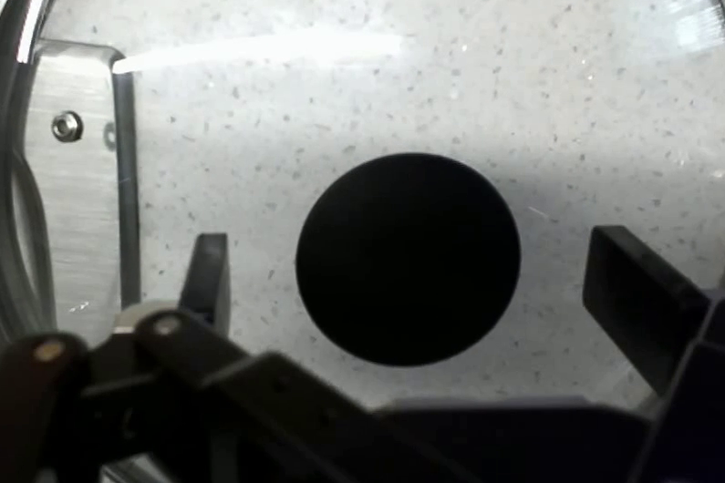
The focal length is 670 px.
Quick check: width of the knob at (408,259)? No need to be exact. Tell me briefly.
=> About 0.06 m.
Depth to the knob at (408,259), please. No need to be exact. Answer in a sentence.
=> Its depth is about 0.17 m.
